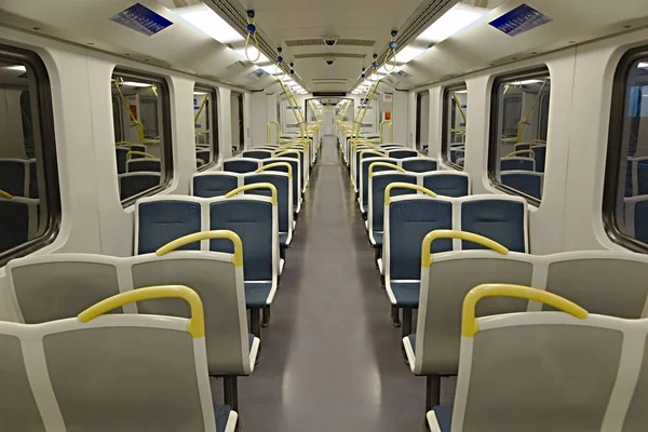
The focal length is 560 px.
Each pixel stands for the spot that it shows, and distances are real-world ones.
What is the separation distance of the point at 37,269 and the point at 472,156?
201 inches

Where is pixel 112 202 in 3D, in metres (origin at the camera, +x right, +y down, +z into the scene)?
(-1.53, -0.10, 4.07)

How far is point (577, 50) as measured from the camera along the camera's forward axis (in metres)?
3.68

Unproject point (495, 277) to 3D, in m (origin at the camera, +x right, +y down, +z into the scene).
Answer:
(0.72, 0.25, 2.36)

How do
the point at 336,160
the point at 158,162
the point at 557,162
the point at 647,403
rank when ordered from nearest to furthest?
1. the point at 647,403
2. the point at 557,162
3. the point at 158,162
4. the point at 336,160

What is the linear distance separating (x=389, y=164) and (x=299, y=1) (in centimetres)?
220

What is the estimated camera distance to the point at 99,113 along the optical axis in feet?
12.8

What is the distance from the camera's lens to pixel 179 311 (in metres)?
2.34

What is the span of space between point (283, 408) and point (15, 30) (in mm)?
2427

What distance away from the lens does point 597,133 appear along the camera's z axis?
3418 millimetres

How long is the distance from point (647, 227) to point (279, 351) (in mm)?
3192

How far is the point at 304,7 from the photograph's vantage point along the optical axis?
4.30 m

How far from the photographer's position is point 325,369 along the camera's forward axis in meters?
3.55

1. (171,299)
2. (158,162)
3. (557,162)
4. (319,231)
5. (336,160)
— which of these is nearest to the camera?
(171,299)

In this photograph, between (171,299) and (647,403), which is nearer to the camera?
(647,403)

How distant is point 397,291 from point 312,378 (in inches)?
30.1

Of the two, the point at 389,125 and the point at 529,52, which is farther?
the point at 389,125

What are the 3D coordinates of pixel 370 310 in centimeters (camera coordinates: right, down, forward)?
(38, 77, 461)

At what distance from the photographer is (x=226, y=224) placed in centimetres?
385

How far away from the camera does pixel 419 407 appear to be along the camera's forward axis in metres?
3.09

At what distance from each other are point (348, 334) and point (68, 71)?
2.56 m

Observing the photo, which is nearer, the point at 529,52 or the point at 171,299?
the point at 171,299

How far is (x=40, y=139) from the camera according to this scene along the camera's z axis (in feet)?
11.1
